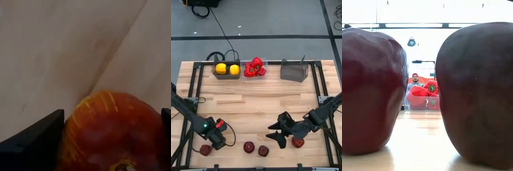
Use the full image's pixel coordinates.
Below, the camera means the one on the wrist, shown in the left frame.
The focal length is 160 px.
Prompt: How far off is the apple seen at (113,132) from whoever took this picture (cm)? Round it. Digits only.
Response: 7

